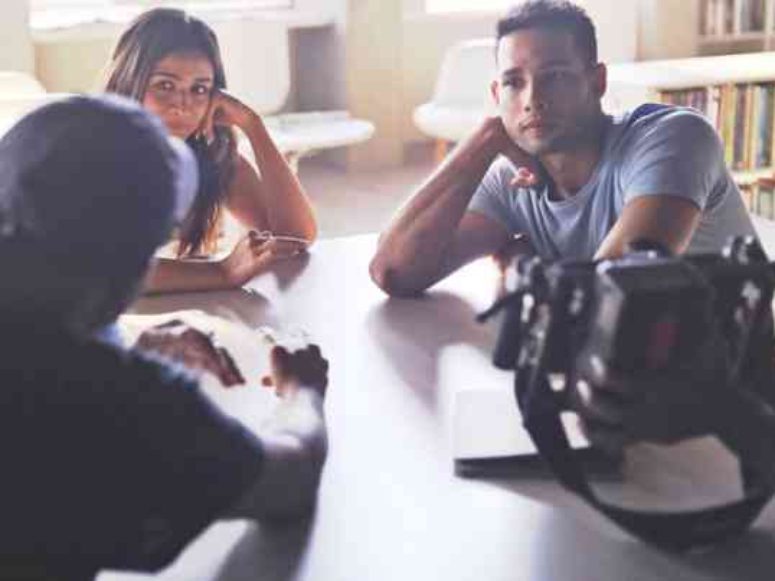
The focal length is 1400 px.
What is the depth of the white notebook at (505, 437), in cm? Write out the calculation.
Edge pixels: (452, 460), (621, 460)
Physical size ≈ 19.1 cm
Size in the image = 621 - 452 = 169 px
Depth = focal length * physical size / size in the image = 1400 * 19.1 / 169 = 158.2 cm
